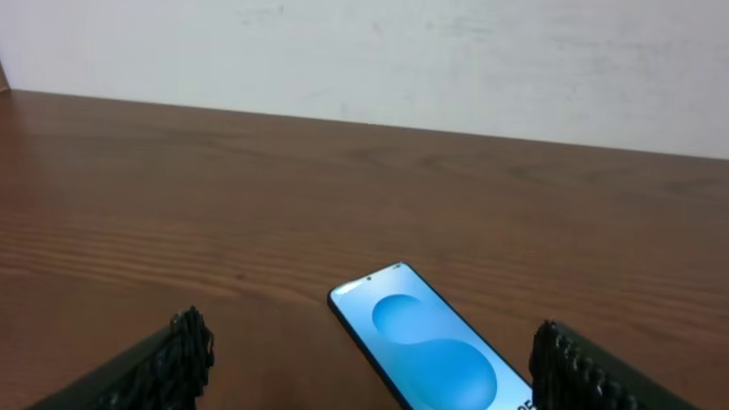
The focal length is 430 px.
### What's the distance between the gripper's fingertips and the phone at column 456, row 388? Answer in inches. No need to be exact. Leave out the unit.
8

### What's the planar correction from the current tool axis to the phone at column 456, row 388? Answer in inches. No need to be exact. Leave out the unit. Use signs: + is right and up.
[2, -6]

